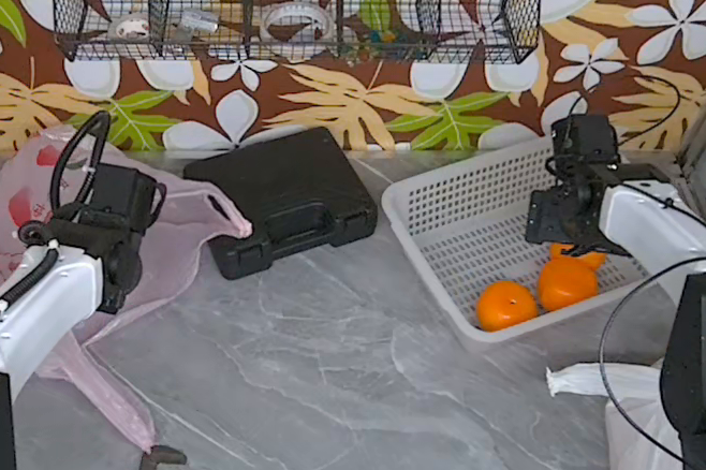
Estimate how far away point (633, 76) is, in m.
1.15
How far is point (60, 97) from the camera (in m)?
1.18
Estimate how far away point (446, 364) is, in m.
1.00
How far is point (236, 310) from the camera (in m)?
1.06
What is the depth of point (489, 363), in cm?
100.2
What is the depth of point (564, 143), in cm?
86.9
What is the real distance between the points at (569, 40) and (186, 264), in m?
0.62
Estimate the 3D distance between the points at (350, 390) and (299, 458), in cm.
11.0
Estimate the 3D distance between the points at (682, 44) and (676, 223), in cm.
55.6
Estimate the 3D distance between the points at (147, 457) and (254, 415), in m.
0.14
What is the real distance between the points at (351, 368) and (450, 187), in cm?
28.9
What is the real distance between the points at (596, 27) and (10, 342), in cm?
91.1
